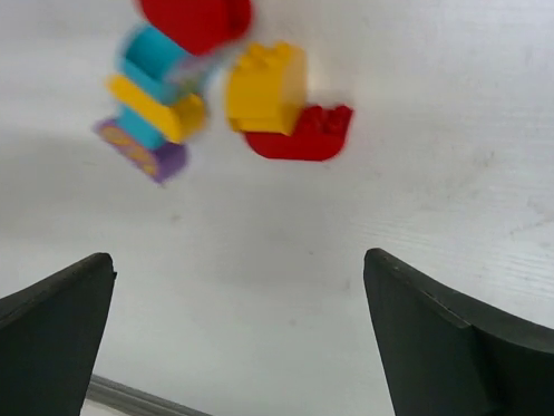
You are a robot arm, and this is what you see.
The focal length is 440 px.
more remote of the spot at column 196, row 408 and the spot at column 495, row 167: The spot at column 196, row 408.
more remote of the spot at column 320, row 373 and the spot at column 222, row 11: The spot at column 320, row 373.
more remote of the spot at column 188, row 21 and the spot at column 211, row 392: The spot at column 211, row 392.
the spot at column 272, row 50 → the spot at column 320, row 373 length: 23.7 cm.
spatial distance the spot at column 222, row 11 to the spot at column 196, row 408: 33.3 cm.
